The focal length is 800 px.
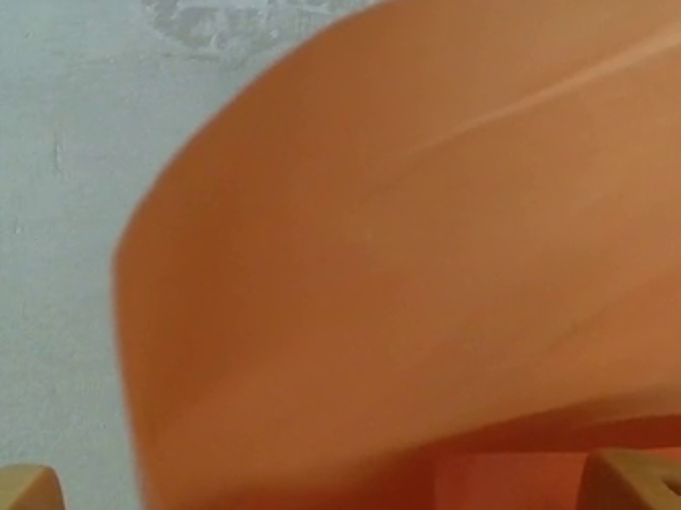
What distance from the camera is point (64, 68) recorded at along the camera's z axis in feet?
1.062

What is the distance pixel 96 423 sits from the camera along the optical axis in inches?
9.78

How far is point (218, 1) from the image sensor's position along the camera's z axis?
0.349 meters

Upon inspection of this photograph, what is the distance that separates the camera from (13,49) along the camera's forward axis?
0.328 meters

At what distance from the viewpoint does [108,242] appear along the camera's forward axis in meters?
0.282

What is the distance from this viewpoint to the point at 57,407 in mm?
250

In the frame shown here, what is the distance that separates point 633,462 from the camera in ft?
0.293

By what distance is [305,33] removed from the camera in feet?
1.116

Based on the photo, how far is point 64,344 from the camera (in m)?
0.261
